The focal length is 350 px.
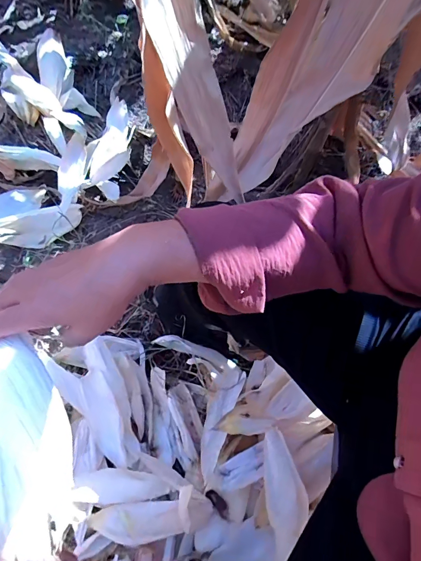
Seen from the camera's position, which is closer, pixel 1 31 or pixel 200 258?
pixel 200 258

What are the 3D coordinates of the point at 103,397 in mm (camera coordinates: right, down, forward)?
(-211, 231, 696)

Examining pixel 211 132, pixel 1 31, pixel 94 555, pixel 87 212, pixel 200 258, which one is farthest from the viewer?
pixel 1 31

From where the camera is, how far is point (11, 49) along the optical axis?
0.915 m

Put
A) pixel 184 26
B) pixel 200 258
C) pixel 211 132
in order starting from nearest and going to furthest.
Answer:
pixel 200 258, pixel 184 26, pixel 211 132

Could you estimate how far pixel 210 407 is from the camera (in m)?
0.682

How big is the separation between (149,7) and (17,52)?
0.862 meters

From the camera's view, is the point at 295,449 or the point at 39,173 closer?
the point at 295,449

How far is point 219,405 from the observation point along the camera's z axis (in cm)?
66.6

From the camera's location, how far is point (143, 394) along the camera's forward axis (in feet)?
2.414

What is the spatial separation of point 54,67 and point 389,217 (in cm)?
91.3

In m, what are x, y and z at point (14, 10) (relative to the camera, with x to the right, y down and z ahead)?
(-0.540, -0.744, 0.949)

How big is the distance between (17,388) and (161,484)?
48.5cm

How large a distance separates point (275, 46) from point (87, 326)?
0.408m

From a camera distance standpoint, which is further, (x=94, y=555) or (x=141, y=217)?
(x=141, y=217)

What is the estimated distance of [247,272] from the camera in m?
0.297

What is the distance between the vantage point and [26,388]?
0.273 metres

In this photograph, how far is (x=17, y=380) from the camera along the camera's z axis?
273 millimetres

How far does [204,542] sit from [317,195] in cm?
59.3

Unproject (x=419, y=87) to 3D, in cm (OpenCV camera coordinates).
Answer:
(58.0, -53.6, 94.6)

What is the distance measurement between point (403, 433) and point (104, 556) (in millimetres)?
606

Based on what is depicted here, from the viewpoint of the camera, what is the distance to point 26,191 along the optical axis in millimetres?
854

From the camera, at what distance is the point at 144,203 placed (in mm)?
923
